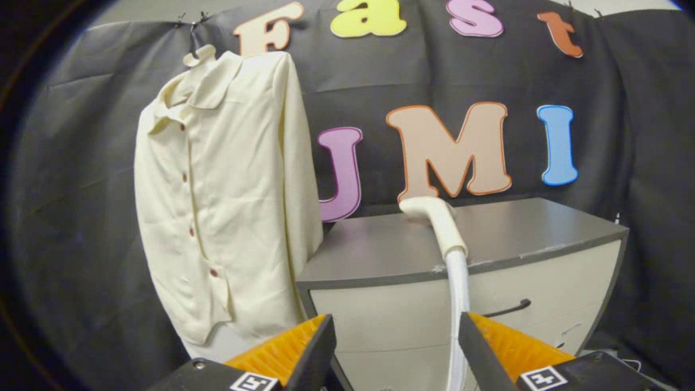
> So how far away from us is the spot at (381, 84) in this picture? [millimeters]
660
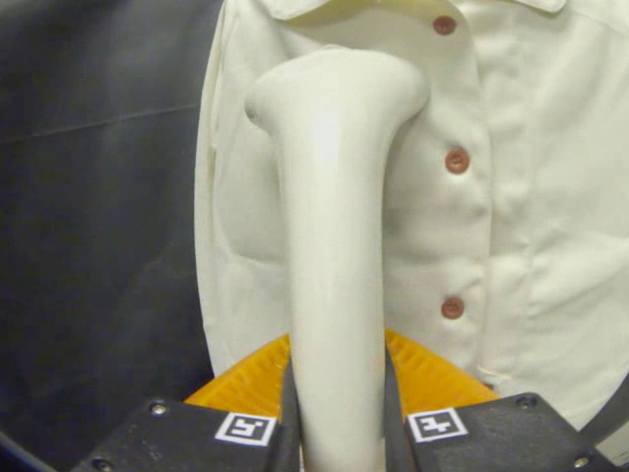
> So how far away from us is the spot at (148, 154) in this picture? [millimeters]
382
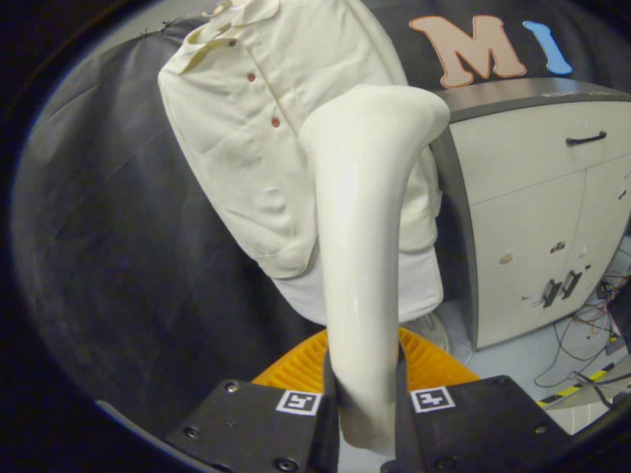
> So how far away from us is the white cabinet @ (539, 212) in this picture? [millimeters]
272
